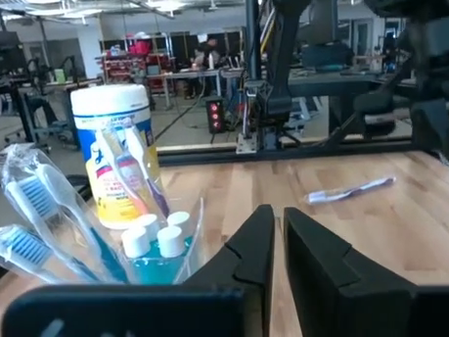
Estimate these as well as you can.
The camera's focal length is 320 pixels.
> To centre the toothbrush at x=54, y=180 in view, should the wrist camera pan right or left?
left
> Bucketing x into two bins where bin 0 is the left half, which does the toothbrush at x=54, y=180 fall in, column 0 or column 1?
column 0
